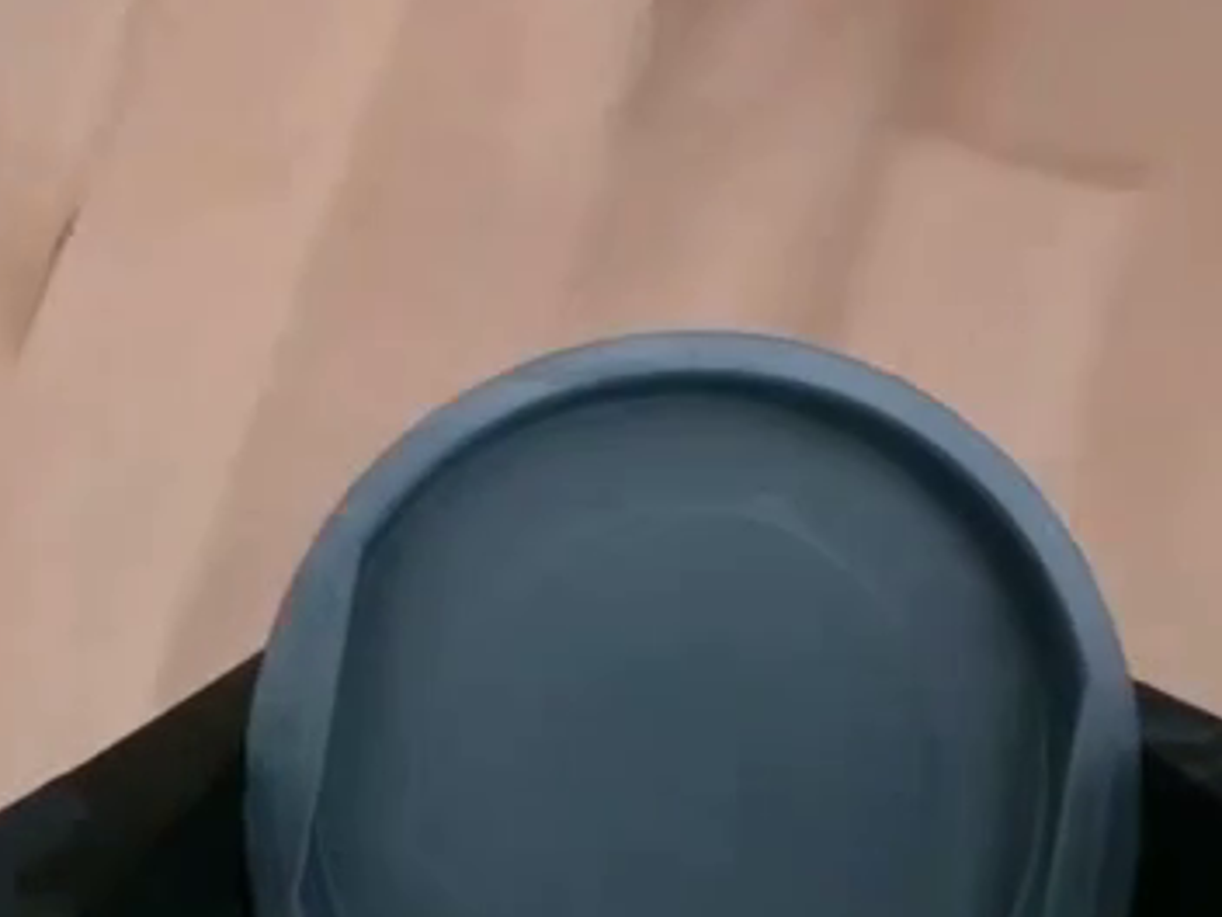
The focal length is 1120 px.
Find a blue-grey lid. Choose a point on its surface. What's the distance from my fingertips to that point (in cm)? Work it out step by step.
Where the fingertips would meet: pixel (667, 673), depth ≈ 10.9 cm
Blue-grey lid: pixel (696, 804), depth ≈ 8.3 cm
Ahead = object depth - fingertip depth = 8.3 - 10.9 = -2.6 cm
Right of the fingertips ≈ 0.0 cm
Down from the fingertips ≈ 0.5 cm
Total distance = √(ahead² + right² + down²) = √((-2.6)² + 0.0² + 0.5²) = 2.6 cm
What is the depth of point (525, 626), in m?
0.084
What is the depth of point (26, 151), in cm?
20.8
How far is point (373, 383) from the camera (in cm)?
19.7
